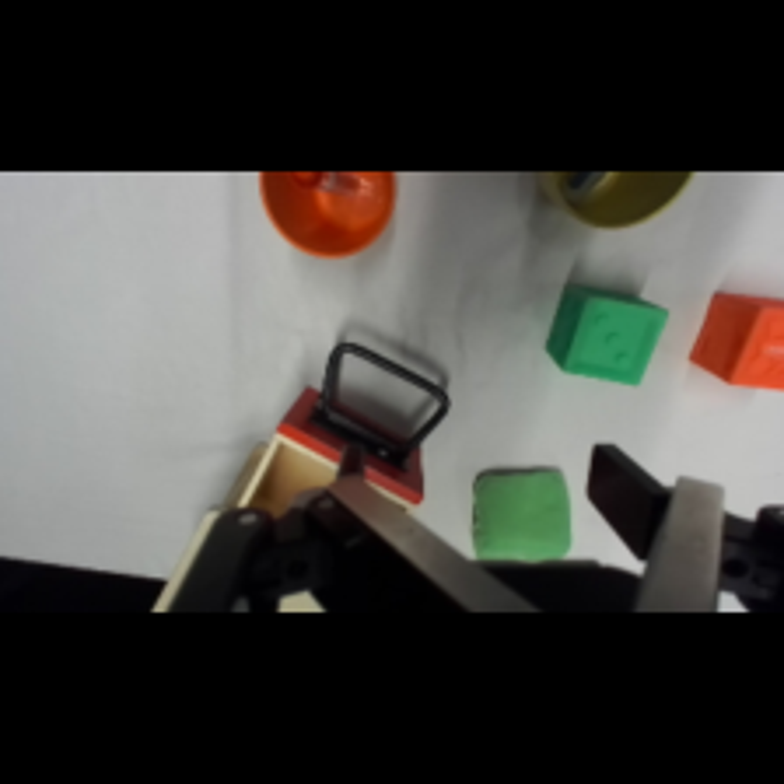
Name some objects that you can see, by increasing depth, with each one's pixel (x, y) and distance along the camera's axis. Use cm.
- olive yellow bowl: [617, 197], 27.8 cm
- orange block: [740, 341], 28.6 cm
- green block: [596, 334], 29.1 cm
- orange bowl: [327, 225], 31.8 cm
- green sponge: [519, 516], 37.3 cm

